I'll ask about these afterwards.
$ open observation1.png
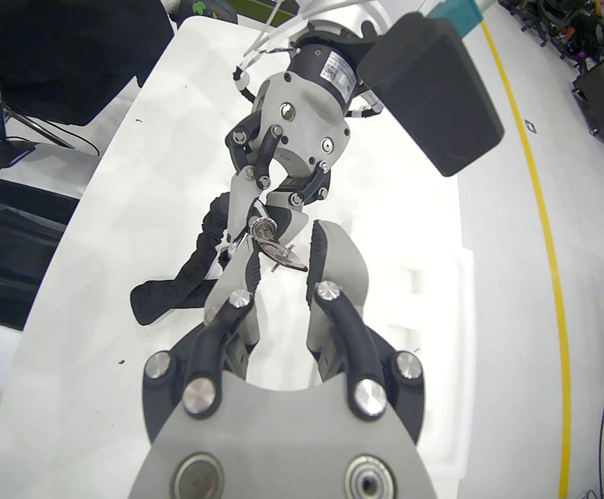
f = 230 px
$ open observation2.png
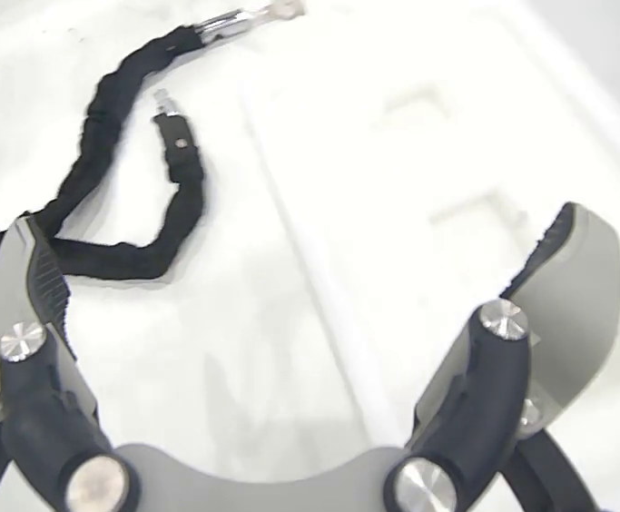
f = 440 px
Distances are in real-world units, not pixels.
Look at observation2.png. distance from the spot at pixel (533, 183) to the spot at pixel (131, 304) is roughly 275 millimeters
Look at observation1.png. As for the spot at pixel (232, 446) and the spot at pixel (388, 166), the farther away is the spot at pixel (388, 166).
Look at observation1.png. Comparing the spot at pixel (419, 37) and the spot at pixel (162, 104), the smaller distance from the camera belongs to the spot at pixel (419, 37).
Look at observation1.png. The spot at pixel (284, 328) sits 306 millimeters from the camera.
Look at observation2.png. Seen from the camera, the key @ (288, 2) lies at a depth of 356 millimeters.
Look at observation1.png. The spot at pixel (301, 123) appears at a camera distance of 164 millimeters.
